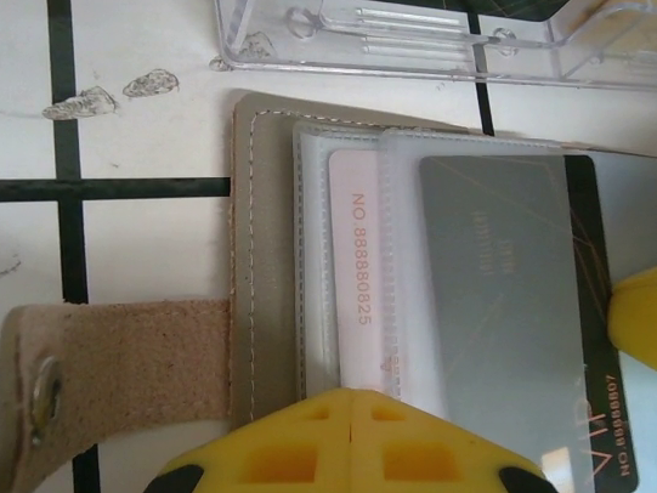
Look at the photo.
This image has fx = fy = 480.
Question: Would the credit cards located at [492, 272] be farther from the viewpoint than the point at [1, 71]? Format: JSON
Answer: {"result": true}

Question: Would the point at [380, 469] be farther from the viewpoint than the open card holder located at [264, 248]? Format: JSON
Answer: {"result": false}

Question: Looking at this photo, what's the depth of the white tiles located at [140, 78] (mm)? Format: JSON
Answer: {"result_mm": 93}

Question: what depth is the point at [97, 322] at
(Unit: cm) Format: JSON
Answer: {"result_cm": 8.5}

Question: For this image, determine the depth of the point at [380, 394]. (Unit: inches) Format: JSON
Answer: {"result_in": 3.5}

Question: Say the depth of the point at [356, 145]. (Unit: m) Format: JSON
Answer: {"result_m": 0.102}

